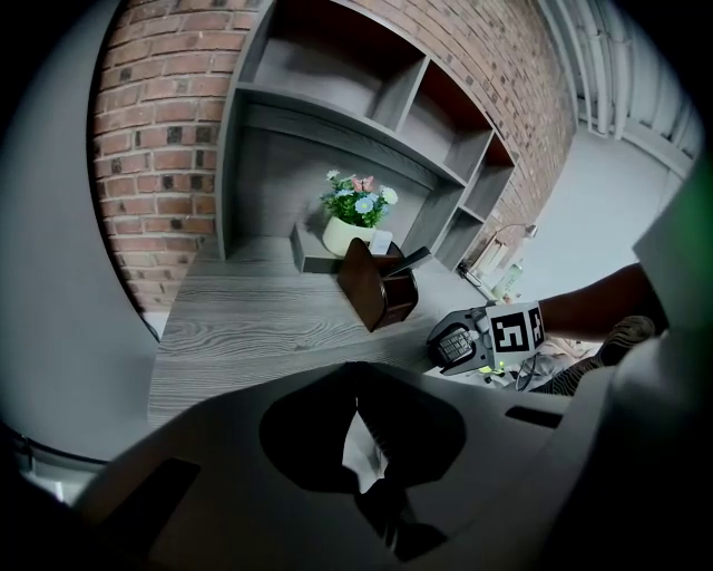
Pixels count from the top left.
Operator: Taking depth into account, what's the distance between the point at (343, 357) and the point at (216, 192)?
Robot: Roughly 36.4 cm
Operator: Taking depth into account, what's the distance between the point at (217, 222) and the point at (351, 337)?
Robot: Roughly 33.8 cm
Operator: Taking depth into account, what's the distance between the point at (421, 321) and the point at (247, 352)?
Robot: Roughly 36.5 cm
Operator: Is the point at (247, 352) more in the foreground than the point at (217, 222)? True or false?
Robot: True
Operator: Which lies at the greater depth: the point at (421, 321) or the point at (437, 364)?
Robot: The point at (421, 321)
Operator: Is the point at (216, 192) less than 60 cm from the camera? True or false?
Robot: True
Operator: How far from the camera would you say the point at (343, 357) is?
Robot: Roughly 25.6 cm
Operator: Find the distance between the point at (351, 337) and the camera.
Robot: Roughly 29.1 cm
